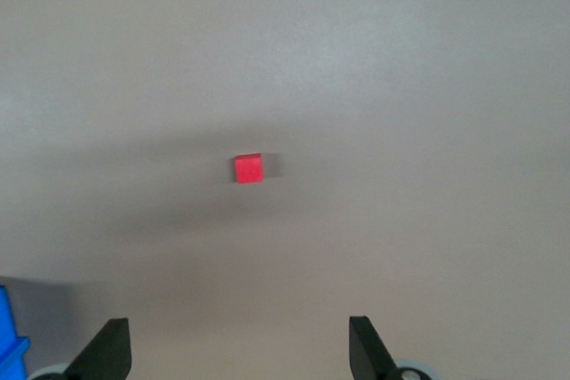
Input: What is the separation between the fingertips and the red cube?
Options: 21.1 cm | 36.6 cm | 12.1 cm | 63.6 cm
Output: 36.6 cm
